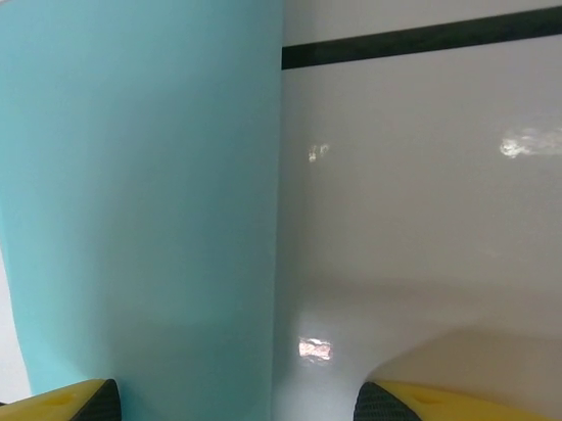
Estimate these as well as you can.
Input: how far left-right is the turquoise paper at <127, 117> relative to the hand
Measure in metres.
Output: 0.026m left.
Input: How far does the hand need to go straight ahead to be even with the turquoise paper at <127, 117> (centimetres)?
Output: 2.6cm.
